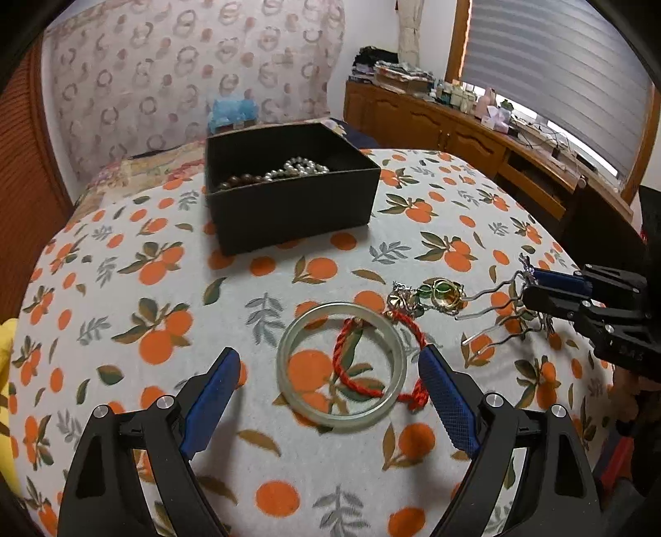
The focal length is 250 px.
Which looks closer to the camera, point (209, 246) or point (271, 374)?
point (271, 374)

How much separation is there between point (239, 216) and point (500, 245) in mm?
254

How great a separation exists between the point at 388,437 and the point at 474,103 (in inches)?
72.86

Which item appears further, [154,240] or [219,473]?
[154,240]

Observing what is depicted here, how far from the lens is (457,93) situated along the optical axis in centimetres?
123.0

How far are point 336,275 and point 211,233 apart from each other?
113 mm

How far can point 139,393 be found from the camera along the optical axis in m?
0.11

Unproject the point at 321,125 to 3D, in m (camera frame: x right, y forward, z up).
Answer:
(-0.009, 0.240, 0.170)

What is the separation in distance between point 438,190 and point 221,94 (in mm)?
1946

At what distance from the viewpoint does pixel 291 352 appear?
5.55 inches

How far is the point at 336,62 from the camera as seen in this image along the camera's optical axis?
1.52 m

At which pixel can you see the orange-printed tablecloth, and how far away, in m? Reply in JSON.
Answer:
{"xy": [144, 289], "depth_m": 0.156}

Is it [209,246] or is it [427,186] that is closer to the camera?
[209,246]

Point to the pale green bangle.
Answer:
(342, 365)

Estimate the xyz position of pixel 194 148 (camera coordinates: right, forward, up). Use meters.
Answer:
(-0.667, 0.999, 0.651)

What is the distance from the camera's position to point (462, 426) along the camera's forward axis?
0.07 meters

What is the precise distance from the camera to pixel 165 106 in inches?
47.83

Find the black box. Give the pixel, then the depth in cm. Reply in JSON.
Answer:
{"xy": [288, 206], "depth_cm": 17.1}

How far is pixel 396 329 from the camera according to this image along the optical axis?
157mm

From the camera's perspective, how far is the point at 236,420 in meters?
0.11
